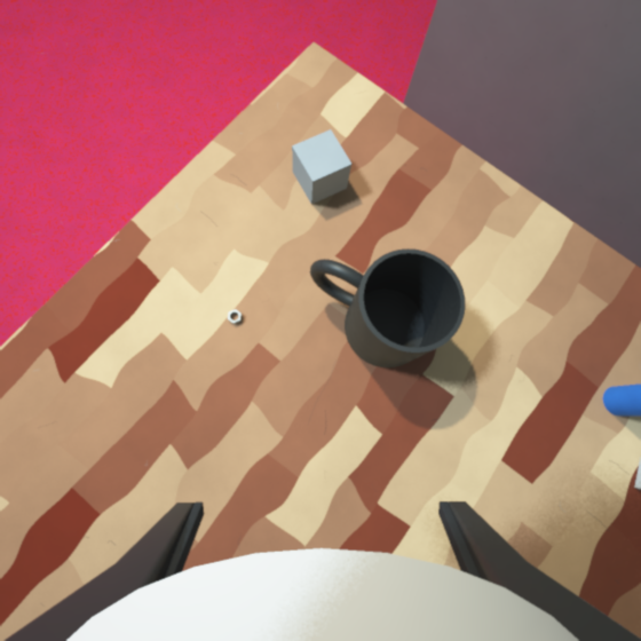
Prompt: The nut: nearer than 9 centimeters to the end effector's fingertips?
[A] No [B] Yes
Response: A

Prompt: The mug: nearer than 10 centimeters to the end effector's fingertips?
[A] No [B] Yes
Response: A

Prompt: The block at x=321, y=166: nearer than 40 centimeters to the end effector's fingertips?
[A] Yes [B] No
Response: A

Prompt: Pixel x=177, y=416: nearer than 11 centimeters to the end effector's fingertips?
[A] No [B] Yes
Response: A

